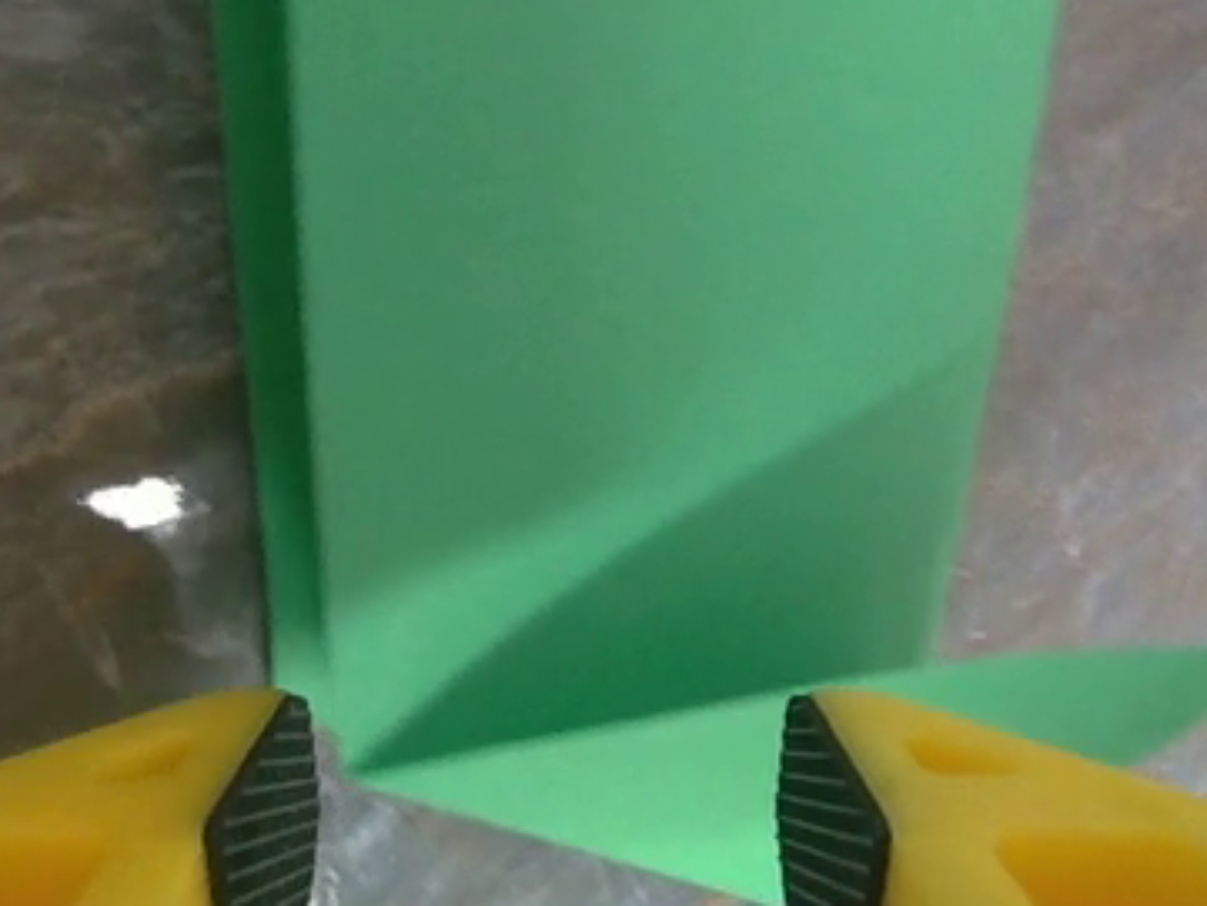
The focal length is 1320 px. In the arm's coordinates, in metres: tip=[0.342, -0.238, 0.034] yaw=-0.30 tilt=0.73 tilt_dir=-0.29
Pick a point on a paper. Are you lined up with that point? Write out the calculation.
Paper: pixel (646, 125)
Going straight down, the gripper lands at: (398, 624)
Gap right in the picture: about 0.028 m
Gap up in the picture: about 0.036 m
Picture right, in the arm's axes = (cos(yaw), sin(yaw)) = (cos(-0.30), sin(-0.30)) = (0.955, -0.296)
Picture up, in the arm's axes = (-sin(yaw), cos(yaw)) = (0.296, 0.955)
Move = gap right * picture right + gap up * picture up = 0.028 * (0.955, -0.296) + 0.036 * (0.296, 0.955) = (0.037, 0.026) m
Target = tip + move = (0.342, -0.238) + (0.037, 0.026) = (0.379, -0.212) m
Length of the move = sqrt(0.037^2 + 0.026^2) = 0.045 m
Lined up (within 0.02 m)? 0.045 >= 0.02, so no
